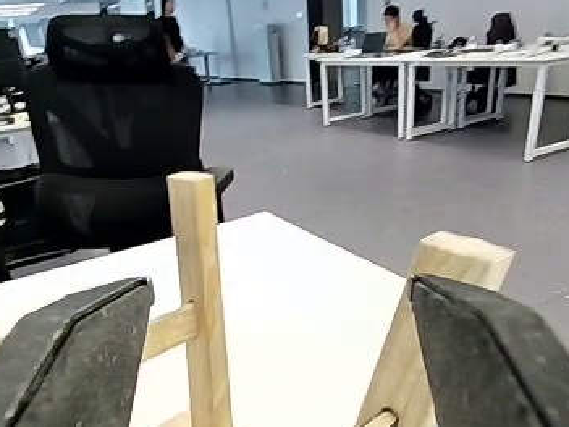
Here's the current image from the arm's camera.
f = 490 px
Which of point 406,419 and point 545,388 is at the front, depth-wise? point 545,388
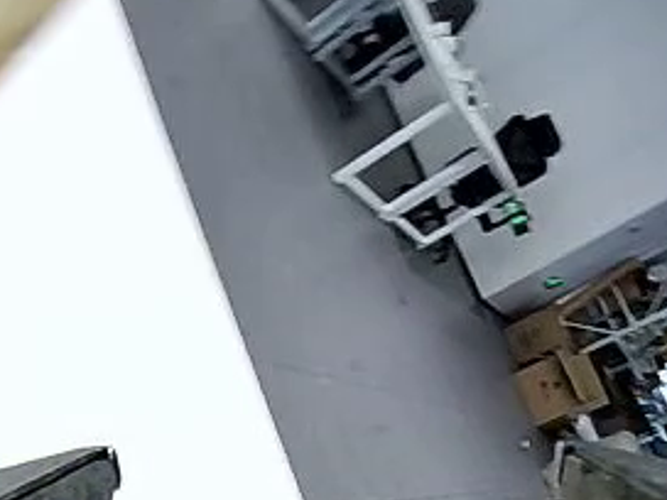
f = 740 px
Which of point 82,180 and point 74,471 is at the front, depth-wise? point 74,471
